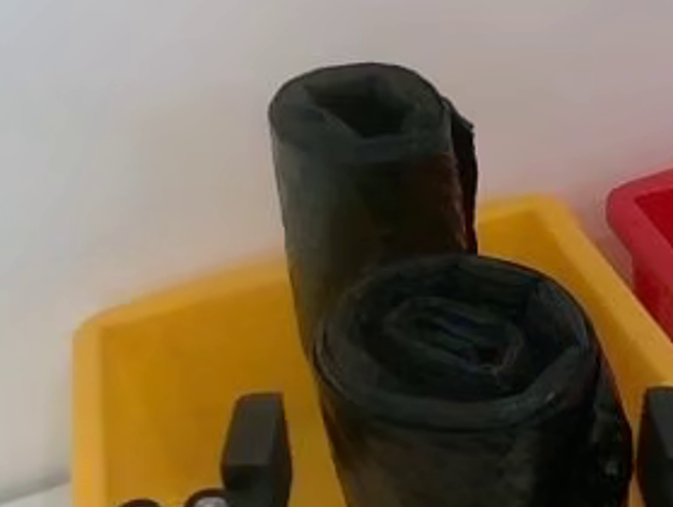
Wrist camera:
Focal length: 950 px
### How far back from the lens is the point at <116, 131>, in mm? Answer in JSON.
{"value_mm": 320}

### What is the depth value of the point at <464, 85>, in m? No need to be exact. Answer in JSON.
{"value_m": 0.35}

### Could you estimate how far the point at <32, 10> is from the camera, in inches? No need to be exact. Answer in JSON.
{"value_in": 12}

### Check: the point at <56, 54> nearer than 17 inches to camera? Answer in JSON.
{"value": true}

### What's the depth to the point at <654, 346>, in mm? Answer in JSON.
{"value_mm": 275}

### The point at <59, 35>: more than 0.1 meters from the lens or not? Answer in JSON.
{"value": true}

